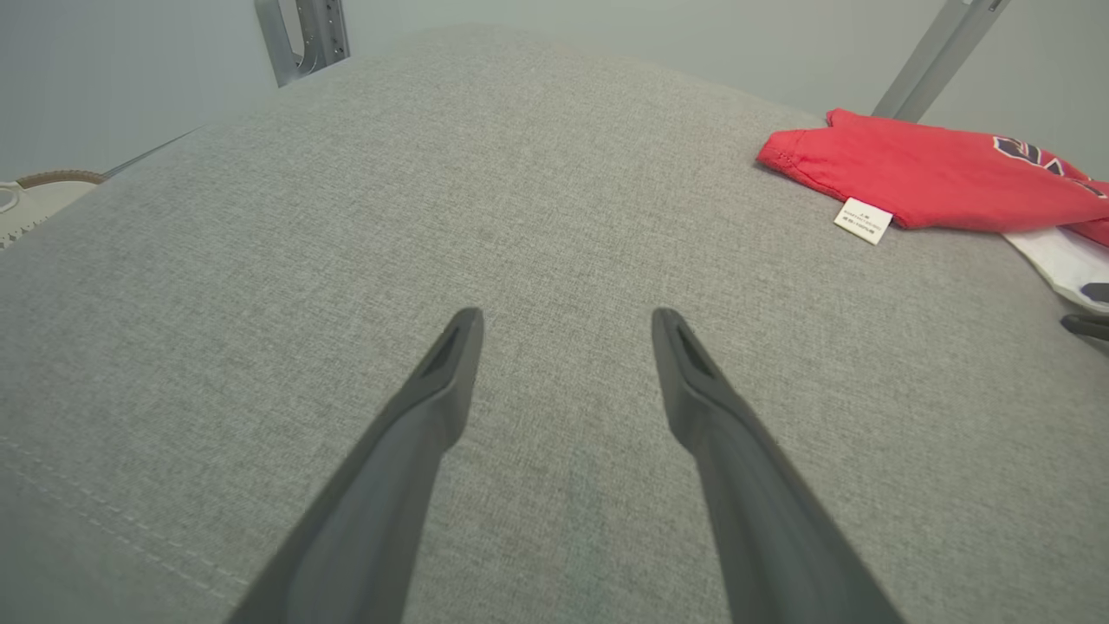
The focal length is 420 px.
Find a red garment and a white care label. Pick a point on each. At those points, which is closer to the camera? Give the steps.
Red garment: pixel (968, 180), depth: about 27.8 cm
White care label: pixel (864, 219), depth: about 24.6 cm
Comparison: 24.6 < 27.8
Closer to the camera: white care label
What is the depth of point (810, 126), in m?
0.347
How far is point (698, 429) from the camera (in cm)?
7.8
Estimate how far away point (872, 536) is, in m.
0.141
